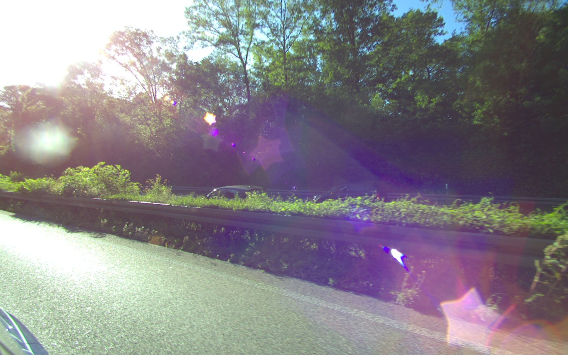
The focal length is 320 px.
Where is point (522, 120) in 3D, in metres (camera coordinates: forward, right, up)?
(17.00, 12.36, 2.89)

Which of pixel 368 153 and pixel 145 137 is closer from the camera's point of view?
pixel 368 153

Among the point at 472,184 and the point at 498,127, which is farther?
the point at 472,184

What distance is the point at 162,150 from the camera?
3415 centimetres

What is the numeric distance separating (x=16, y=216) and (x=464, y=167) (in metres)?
21.6

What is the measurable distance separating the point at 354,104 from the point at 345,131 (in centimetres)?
231

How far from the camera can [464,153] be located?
18887 mm

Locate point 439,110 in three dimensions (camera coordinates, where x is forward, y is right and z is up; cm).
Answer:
(2092, 999, 420)

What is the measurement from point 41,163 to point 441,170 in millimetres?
62135

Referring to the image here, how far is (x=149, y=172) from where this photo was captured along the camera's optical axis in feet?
128

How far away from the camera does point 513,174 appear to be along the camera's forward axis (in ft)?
56.6

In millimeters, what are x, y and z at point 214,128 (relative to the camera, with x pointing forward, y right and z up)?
(31796, -7001, 4786)

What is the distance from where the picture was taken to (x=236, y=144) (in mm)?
27963

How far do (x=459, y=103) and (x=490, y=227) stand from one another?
72.4 feet

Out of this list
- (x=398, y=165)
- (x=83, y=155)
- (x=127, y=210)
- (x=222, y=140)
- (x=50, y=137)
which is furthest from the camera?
(x=50, y=137)

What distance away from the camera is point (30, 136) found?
50.7 m

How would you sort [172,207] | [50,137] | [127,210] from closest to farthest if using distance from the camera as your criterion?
1. [172,207]
2. [127,210]
3. [50,137]

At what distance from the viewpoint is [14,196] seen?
14.6 m

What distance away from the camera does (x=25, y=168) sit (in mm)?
61049

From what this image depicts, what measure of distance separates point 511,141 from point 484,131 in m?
1.91

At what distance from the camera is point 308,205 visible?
6.16 meters

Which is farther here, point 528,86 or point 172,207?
point 528,86

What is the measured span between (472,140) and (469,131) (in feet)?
3.32
